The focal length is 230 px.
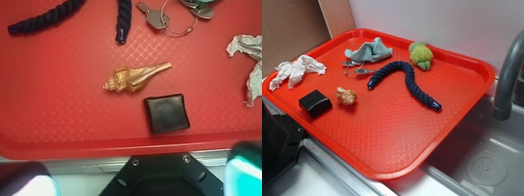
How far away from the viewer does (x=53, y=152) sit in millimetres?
295

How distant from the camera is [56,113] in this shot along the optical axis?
1.013 feet

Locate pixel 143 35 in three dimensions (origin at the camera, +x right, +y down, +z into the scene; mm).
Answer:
(16, -83, 309)

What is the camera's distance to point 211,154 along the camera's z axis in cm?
29.8

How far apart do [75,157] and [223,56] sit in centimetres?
23.6

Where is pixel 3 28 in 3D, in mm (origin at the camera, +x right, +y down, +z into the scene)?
(-178, -96, 321)

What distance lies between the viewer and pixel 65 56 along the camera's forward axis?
312 millimetres

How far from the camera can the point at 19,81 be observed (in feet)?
1.030

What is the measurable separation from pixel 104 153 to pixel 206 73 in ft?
0.556

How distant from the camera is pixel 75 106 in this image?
308mm

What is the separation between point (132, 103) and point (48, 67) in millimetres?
122

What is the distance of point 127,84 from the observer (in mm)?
291

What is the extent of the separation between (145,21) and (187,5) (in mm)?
61

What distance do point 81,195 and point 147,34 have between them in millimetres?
231

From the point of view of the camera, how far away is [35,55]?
315 millimetres

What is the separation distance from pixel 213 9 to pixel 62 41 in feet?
0.694

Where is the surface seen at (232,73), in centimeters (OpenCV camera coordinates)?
(13.7, -3.4, 30.4)

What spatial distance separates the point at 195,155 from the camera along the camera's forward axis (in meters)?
0.300
